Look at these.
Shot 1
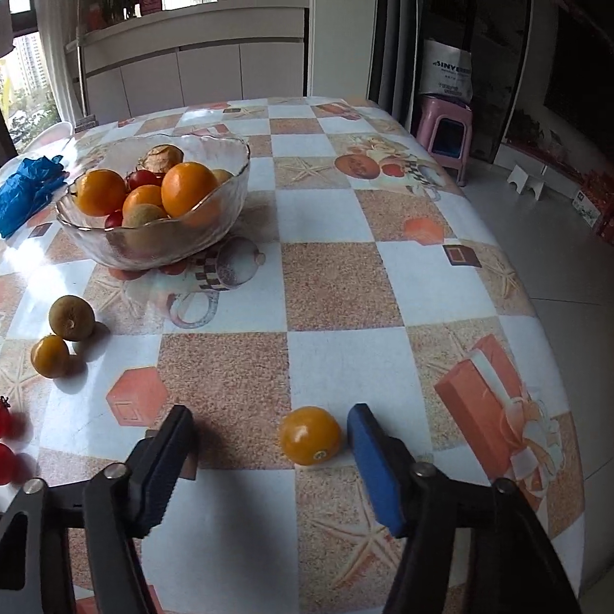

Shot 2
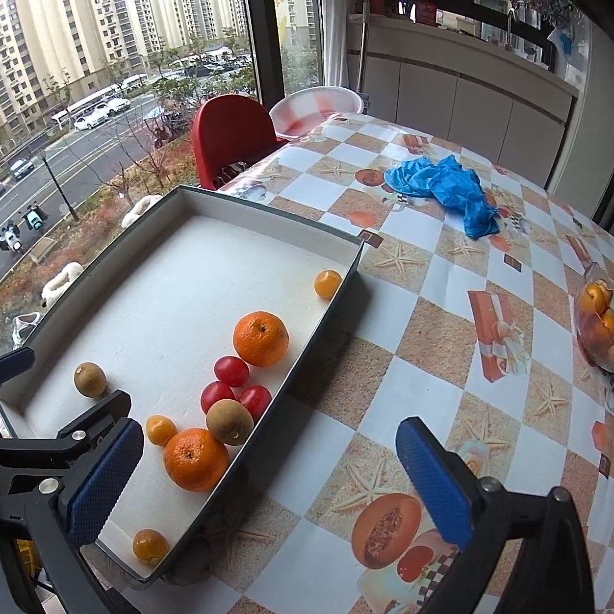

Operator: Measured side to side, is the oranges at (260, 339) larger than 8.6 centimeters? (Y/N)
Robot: N
